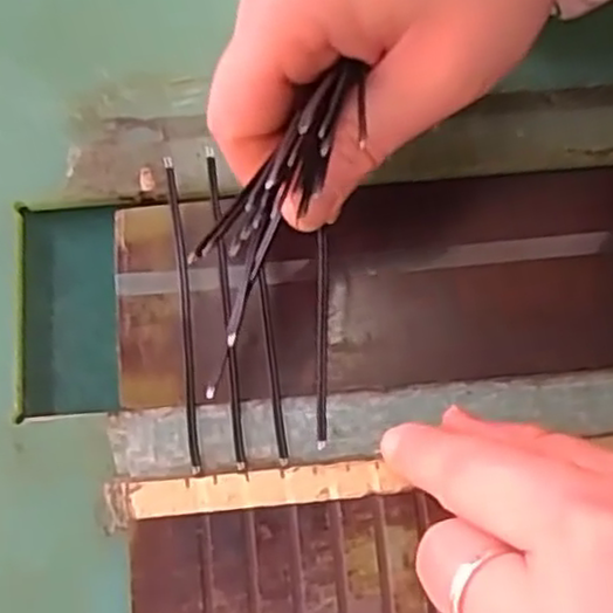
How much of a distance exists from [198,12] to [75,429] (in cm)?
14.6

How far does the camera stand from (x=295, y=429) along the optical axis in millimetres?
239

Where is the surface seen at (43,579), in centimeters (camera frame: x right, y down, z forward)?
(-7.3, 7.6, 22.4)

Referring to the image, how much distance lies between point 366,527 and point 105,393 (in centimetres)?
8.8

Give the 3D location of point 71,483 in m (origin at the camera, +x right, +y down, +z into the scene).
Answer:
(-0.067, 0.051, 0.234)

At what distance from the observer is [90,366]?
0.251 metres

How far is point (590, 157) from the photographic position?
0.270 metres

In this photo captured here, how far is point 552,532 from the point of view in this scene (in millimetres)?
154

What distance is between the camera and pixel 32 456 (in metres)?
0.236

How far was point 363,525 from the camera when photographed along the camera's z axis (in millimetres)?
225

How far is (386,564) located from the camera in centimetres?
22.2

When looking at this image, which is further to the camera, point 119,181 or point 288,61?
point 119,181

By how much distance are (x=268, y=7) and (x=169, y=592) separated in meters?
0.152

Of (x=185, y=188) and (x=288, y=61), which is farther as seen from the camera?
(x=185, y=188)

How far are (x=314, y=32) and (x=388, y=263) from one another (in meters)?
0.079

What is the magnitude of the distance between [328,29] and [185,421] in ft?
0.375

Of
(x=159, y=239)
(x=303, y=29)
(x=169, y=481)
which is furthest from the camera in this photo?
(x=159, y=239)

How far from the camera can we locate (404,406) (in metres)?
0.242

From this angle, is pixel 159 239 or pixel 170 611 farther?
pixel 159 239

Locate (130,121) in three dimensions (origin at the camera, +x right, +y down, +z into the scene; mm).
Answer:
(-57, -60, 272)

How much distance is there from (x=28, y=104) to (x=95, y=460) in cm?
12.0

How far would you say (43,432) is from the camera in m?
0.239

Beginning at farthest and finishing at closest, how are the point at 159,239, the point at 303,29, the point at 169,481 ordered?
1. the point at 159,239
2. the point at 169,481
3. the point at 303,29
